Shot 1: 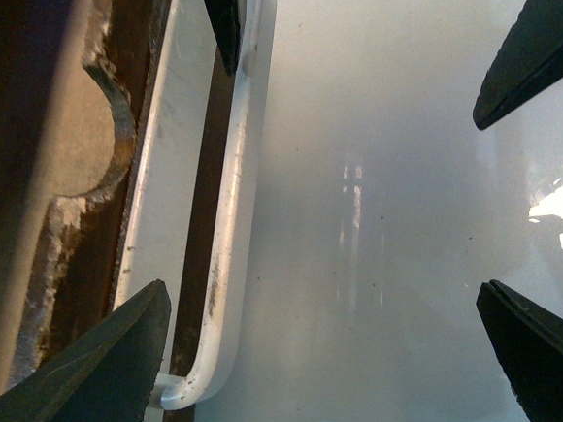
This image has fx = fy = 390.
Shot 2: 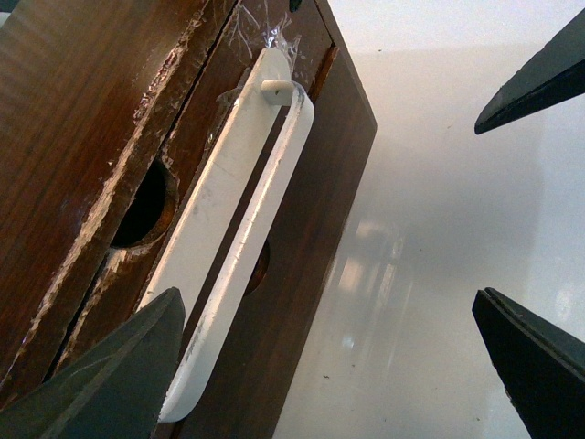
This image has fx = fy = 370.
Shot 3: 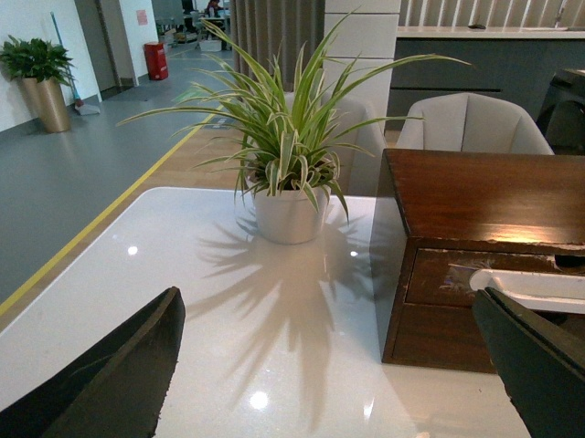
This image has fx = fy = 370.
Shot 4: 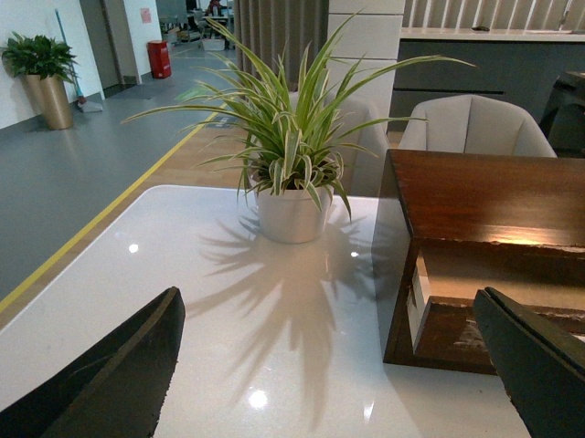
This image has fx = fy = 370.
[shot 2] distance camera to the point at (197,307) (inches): 6.6
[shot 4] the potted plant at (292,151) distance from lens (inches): 19.9
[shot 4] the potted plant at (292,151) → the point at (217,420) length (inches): 13.8
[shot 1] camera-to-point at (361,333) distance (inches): 10.1
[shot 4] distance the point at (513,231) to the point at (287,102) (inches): 15.7
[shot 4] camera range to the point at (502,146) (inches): 43.0
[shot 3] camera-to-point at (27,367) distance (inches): 18.9
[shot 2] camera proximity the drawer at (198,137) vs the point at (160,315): point at (160,315)
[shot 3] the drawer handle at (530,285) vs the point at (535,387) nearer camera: point at (535,387)
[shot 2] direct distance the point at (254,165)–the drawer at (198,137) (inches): 1.4
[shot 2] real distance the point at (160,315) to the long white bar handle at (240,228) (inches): 2.9
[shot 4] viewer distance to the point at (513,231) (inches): 15.2
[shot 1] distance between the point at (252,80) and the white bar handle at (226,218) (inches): 1.8
